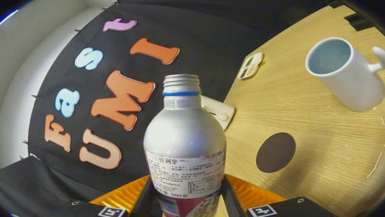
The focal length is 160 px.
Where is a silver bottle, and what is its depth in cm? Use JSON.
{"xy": [185, 135], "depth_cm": 9.9}
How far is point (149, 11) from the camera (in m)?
0.661
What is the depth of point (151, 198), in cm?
12.0
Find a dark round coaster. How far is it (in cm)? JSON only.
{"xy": [276, 152], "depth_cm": 20.7}
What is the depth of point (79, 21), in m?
0.759
